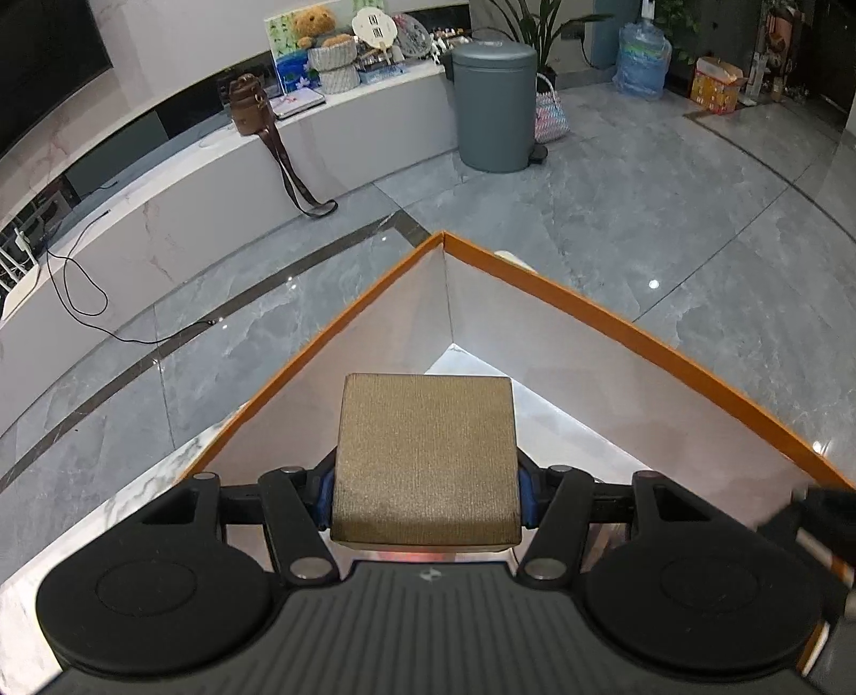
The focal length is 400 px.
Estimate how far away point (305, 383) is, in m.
0.196
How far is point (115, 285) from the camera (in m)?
0.884
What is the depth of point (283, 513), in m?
0.078
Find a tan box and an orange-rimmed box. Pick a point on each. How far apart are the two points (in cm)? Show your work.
Tan box: at (425, 455), depth ~ 11.5 cm
Orange-rimmed box: at (588, 308), depth ~ 18.6 cm
Offset across the image ~ 9.6 cm
Depth offset = 18.6 - 11.5 = 7.1 cm
Total distance = sqrt(offset across the image**2 + depth offset**2) = sqrt(9.6**2 + 7.1**2) = 11.9 cm
